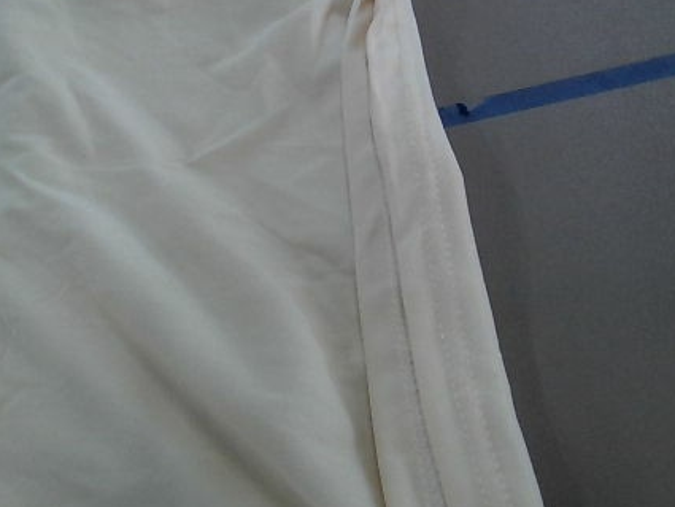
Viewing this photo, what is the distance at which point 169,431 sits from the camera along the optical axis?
0.260 metres

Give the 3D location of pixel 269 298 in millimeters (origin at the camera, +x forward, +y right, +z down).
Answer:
(269, -25, 16)

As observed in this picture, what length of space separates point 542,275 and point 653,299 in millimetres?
38

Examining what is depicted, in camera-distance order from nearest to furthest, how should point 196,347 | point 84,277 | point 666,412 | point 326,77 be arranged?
point 666,412
point 196,347
point 84,277
point 326,77

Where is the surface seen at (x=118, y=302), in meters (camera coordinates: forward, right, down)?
(0.280, -0.082, 0.018)

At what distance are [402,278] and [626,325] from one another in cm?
7.9

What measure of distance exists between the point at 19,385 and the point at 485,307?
175mm

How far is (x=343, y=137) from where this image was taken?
30.1 centimetres

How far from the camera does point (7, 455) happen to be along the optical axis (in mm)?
269

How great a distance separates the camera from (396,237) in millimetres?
276

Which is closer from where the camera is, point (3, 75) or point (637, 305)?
point (637, 305)

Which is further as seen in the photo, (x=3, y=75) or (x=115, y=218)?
(x=3, y=75)

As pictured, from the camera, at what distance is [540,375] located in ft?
0.808

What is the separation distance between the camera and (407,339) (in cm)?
26.1

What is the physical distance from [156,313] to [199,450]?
52 mm

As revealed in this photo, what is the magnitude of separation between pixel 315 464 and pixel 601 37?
0.200 meters

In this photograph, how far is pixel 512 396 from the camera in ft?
0.809

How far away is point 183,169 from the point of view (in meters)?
0.316

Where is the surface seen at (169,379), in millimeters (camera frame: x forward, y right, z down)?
(265, -60, 44)

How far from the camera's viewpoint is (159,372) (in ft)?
0.876

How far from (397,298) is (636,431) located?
91mm

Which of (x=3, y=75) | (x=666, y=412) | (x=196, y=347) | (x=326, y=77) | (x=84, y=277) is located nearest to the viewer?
(x=666, y=412)

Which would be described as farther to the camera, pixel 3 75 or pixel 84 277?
pixel 3 75
